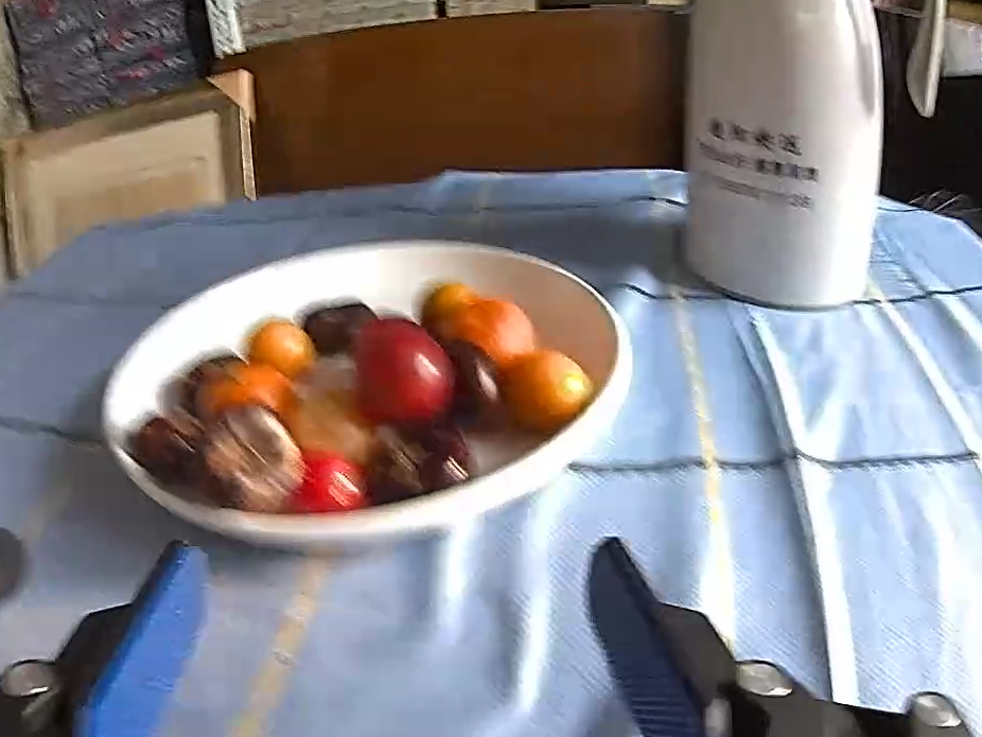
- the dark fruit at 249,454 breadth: 3.6 cm
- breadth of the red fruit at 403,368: 3.9 cm
